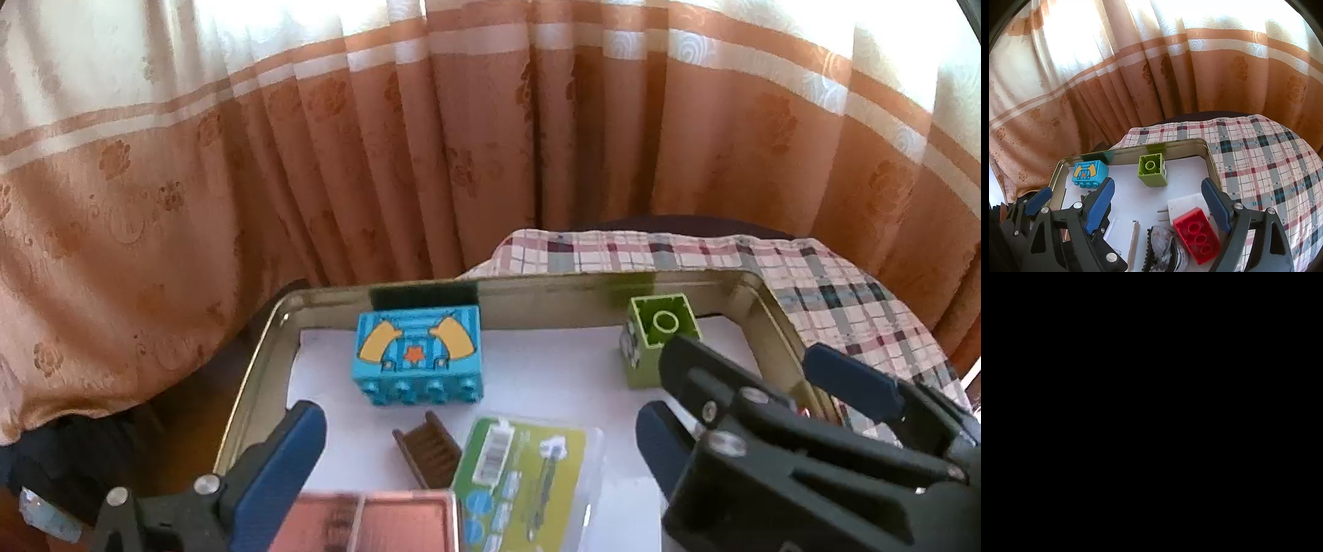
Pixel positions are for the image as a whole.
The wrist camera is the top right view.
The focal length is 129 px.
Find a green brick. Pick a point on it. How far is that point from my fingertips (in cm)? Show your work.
Where the fingertips would meet: at (1158, 179), depth ≈ 12.9 cm
Green brick: at (1153, 172), depth ≈ 16.4 cm
Forward = object depth - fingertip depth = 16.4 - 12.9 = 3.5 cm
Right of the fingertips ≈ -0.7 cm
Down from the fingertips ≈ 0.1 cm
Total distance = sqrt(forward^2 + right^2 + down^2) = sqrt(3.5^2 + (-0.7)^2 + 0.1^2) = 3.6 cm
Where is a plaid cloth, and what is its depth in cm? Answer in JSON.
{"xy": [1260, 159], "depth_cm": 16.4}
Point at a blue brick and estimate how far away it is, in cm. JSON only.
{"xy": [1090, 173], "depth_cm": 18.8}
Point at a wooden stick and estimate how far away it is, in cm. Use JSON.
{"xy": [1134, 243], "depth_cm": 12.0}
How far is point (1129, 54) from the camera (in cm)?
33.3
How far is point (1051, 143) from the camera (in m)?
0.707
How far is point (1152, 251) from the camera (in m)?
0.100
